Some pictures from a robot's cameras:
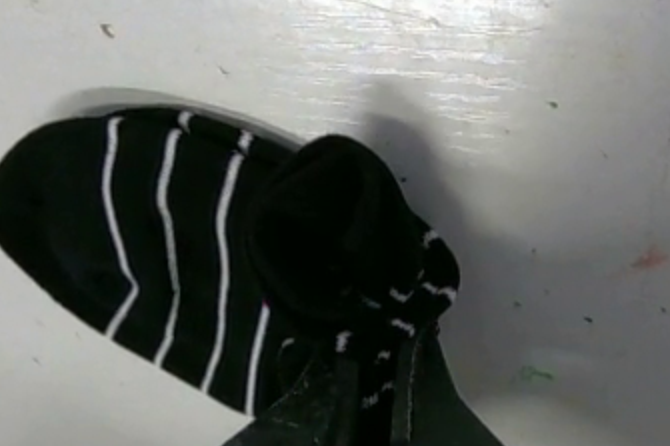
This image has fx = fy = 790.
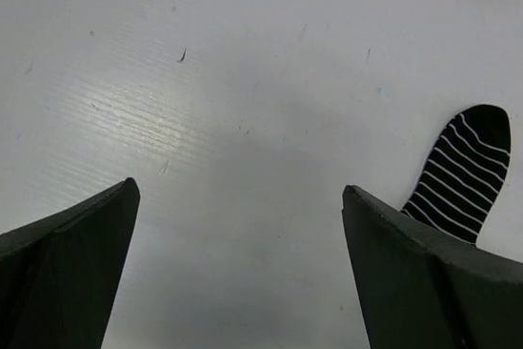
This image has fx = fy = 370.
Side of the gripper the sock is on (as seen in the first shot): left
